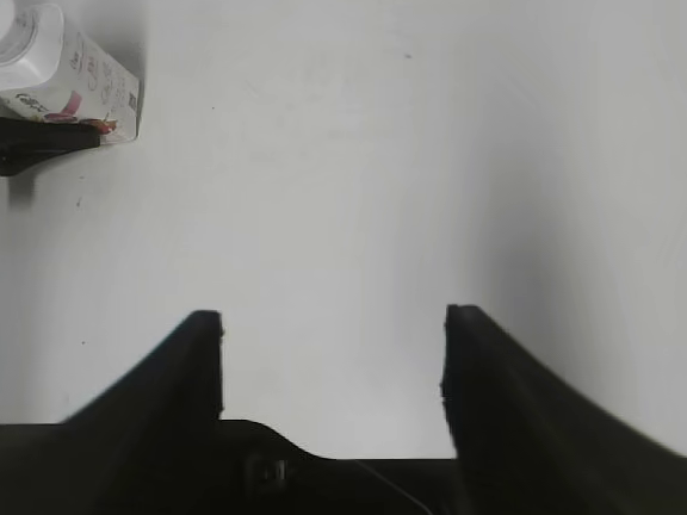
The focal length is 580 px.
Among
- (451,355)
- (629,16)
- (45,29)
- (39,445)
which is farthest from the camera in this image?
(629,16)

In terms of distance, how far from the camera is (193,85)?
44.4cm

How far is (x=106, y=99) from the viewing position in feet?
1.30

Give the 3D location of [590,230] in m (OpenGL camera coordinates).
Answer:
(0.155, 0.017, -0.369)

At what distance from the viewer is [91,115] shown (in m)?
0.40

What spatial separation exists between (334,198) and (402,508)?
0.20m

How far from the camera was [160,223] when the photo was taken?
42.6cm

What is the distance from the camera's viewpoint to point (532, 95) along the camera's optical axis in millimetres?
393

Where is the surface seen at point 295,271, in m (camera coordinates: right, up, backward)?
(-0.033, -0.009, -0.400)

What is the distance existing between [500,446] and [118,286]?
14.97 inches

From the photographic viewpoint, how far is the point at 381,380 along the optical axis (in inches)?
14.82

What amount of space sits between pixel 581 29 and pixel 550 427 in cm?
38.8

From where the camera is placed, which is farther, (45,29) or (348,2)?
(348,2)

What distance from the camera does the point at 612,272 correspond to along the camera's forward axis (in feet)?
1.19

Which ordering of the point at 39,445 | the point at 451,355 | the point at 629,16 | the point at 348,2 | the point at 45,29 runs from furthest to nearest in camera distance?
the point at 348,2
the point at 629,16
the point at 45,29
the point at 451,355
the point at 39,445

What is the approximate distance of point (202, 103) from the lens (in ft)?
1.44

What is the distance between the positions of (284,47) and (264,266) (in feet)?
0.55

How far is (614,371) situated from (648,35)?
22.1 centimetres

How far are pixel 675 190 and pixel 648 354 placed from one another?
0.10 m

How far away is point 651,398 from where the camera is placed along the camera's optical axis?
34.6 cm

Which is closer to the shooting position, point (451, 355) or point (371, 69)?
point (451, 355)

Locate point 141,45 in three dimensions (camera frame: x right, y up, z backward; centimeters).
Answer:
(-16.1, 16.9, -46.0)
